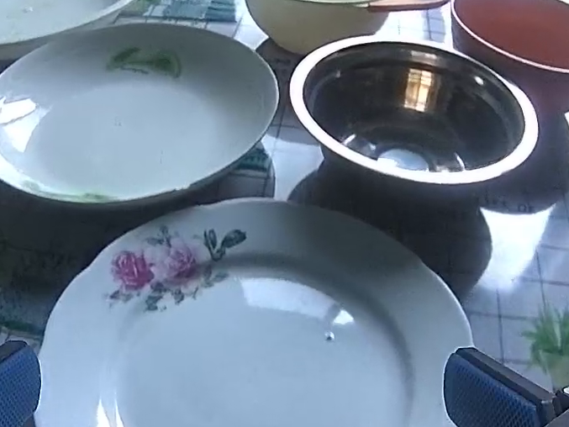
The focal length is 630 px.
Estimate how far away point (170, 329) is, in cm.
26.5
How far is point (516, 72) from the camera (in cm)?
33.5
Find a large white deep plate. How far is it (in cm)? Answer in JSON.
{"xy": [129, 111], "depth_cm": 38.2}
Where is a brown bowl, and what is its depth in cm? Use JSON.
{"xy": [555, 50], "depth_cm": 39.4}
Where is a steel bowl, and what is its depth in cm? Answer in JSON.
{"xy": [418, 115], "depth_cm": 35.9}
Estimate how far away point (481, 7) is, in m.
0.402
